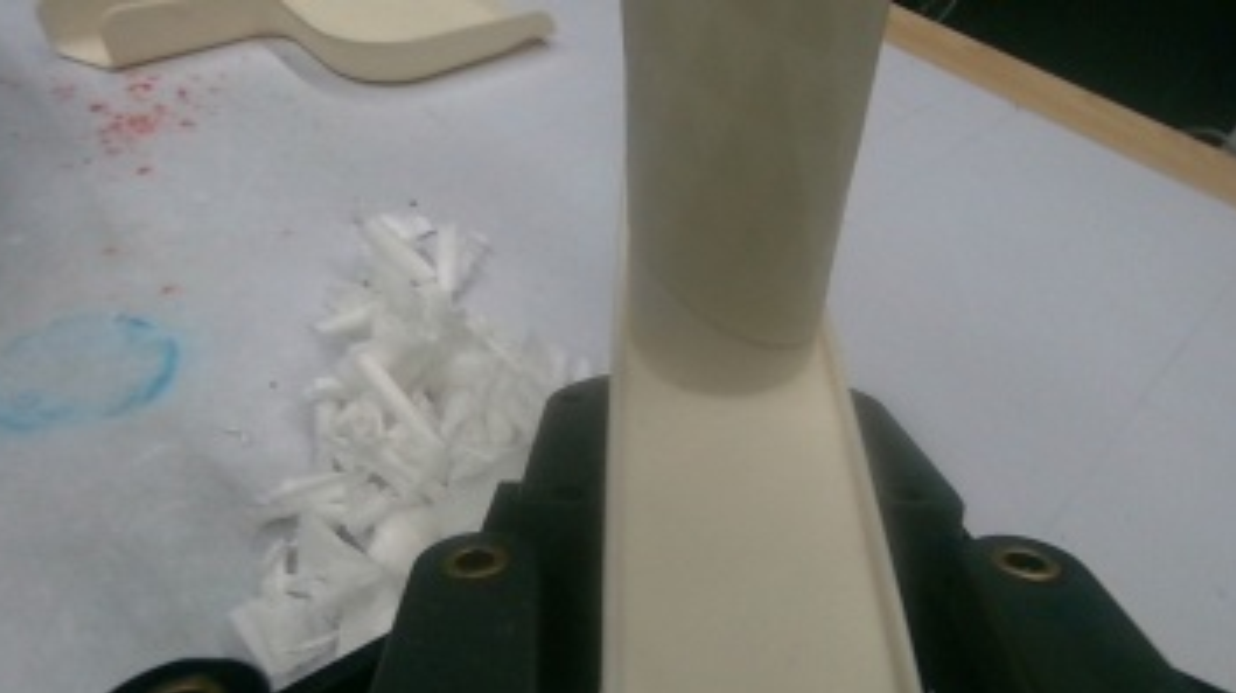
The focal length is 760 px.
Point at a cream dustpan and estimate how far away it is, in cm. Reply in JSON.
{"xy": [376, 47], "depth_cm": 30.9}
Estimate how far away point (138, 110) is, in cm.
29.5
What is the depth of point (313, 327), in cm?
23.1
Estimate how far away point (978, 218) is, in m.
0.304
